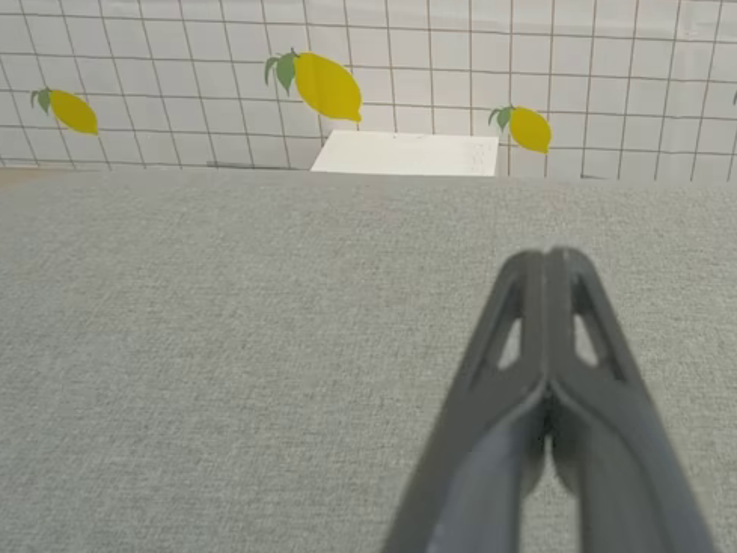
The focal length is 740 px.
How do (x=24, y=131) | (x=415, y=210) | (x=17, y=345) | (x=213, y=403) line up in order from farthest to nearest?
(x=24, y=131) > (x=415, y=210) > (x=17, y=345) > (x=213, y=403)

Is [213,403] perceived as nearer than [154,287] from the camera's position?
Yes

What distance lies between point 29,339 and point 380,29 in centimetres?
64.1

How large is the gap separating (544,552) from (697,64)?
765 millimetres

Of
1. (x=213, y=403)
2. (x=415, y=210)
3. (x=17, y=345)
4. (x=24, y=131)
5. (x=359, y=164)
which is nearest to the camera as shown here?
(x=213, y=403)

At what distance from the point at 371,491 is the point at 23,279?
0.227 m

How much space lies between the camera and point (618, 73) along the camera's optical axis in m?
0.849

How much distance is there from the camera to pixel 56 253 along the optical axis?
0.410m

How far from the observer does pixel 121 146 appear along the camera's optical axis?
1063 millimetres

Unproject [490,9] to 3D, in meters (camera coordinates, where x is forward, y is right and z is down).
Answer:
(0.835, 0.140, -0.316)

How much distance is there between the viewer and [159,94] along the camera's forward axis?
99.8cm

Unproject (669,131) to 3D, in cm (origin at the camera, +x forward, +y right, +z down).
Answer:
(87.9, 38.2, -18.6)

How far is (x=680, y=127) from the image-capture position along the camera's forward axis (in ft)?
2.864

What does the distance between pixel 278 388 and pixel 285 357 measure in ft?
0.057

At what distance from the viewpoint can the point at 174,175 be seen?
48.3cm

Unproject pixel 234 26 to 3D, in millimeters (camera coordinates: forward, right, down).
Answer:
(918, -161, -307)

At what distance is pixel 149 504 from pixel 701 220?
0.950 feet

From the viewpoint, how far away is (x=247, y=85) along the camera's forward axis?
96.5 cm

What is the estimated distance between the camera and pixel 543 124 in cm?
91.0

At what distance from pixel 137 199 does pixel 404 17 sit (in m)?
0.516

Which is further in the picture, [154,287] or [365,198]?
[365,198]

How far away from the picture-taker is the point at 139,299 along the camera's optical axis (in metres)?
0.365
